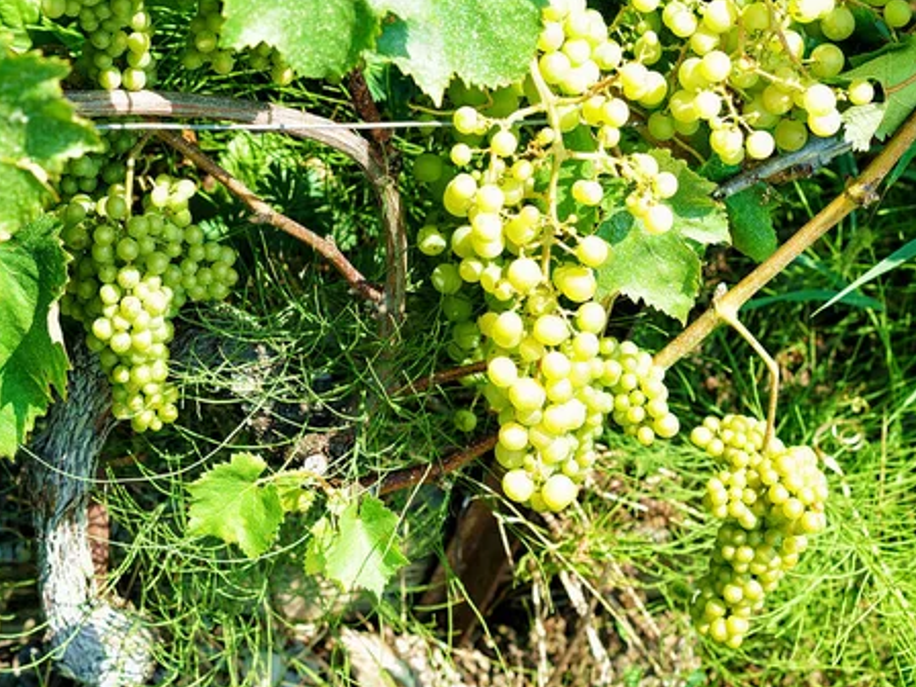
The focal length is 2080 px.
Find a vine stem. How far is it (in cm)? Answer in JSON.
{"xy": [291, 127], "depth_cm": 104.1}
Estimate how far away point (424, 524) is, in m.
1.264
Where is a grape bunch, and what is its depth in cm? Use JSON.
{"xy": [546, 266], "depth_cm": 100.4}
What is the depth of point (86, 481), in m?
1.186
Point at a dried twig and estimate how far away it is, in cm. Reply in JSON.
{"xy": [272, 215], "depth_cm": 109.3}
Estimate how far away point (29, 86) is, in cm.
87.0
